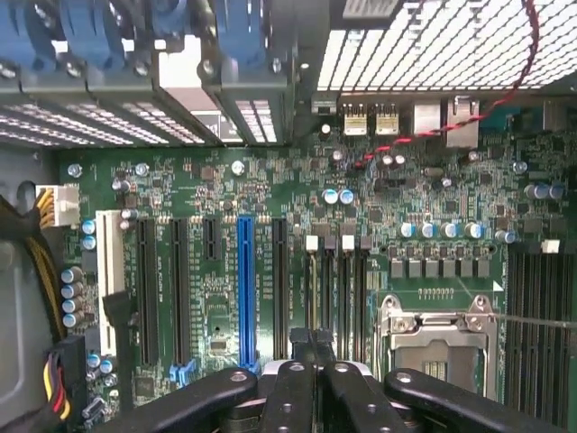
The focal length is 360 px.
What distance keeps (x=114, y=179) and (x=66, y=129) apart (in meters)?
0.06

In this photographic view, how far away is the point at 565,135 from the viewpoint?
8.43 inches

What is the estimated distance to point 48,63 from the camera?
3.99 inches

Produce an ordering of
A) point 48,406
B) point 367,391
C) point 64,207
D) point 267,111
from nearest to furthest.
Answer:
point 367,391, point 267,111, point 48,406, point 64,207

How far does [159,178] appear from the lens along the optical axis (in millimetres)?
217

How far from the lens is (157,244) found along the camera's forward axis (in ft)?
0.72

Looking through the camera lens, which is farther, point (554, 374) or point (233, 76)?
point (554, 374)

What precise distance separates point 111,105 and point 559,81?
0.642ft

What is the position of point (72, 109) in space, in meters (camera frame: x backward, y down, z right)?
(-0.128, -0.041, -0.079)

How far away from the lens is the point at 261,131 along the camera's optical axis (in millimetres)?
174

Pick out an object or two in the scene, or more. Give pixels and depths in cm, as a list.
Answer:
- silver processor socket (437,337): 21.4 cm
- motherboard (207,180): 21.7 cm

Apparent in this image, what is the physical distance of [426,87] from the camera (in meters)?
0.17

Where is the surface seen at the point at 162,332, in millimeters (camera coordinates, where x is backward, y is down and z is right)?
(-222, 70, -78)

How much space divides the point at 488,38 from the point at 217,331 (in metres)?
0.20

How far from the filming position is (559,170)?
0.21 meters

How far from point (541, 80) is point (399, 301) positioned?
0.450 feet

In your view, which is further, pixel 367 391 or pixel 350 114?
pixel 350 114

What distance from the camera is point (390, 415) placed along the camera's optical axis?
0.08m
